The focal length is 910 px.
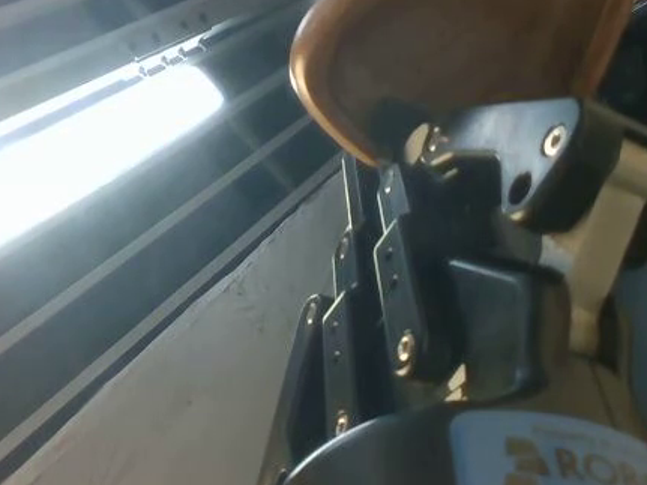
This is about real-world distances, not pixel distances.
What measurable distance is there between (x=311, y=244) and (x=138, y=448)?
0.95 meters

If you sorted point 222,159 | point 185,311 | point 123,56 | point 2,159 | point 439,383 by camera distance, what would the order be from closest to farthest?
point 439,383 < point 2,159 < point 185,311 < point 123,56 < point 222,159

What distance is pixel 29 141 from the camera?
7.155ft

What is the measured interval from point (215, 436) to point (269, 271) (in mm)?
575

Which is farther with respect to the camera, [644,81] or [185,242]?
[644,81]

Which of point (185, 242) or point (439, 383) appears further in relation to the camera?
point (185, 242)

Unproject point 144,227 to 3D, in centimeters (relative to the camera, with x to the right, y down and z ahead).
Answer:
(-48.4, -4.1, 245.5)

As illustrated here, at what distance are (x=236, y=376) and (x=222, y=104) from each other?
0.88 meters

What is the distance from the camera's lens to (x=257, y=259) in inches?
100.52

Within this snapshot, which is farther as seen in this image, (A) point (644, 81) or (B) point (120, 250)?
(A) point (644, 81)

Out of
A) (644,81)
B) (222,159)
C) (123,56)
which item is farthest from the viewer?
(644,81)

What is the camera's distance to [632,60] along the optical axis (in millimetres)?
4841

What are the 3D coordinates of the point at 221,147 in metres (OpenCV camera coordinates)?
(-0.314, -0.291, 2.803)

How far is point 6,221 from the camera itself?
80.05 inches

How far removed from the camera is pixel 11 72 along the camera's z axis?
2256 mm

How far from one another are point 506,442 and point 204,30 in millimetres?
2807

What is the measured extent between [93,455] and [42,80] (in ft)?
3.17

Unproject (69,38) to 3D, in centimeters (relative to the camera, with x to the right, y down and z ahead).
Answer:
(-74.5, -59.9, 268.6)

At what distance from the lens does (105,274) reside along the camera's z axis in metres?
2.28

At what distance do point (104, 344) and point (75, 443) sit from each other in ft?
1.10

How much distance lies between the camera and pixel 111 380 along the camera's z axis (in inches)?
80.64

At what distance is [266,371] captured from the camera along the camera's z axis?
2354mm

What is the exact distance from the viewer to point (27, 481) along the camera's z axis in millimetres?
1806
